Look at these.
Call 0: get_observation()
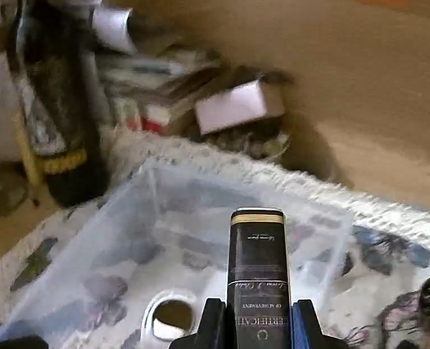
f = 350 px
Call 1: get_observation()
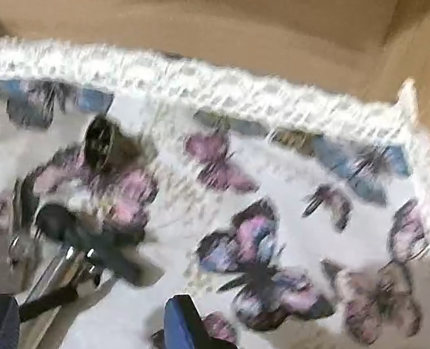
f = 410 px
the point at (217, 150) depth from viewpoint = 10.5 inches
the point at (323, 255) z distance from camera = 9.2 inches
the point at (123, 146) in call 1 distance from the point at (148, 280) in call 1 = 3.7 inches
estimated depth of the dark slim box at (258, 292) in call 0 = 4.6 inches
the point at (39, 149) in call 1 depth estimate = 9.1 inches
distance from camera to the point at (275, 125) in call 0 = 14.5 inches
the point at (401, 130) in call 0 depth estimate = 13.0 inches
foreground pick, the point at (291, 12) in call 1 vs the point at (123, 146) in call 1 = The point at (123, 146) in call 1
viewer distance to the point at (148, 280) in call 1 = 7.6 inches
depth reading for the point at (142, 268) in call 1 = 7.7 inches
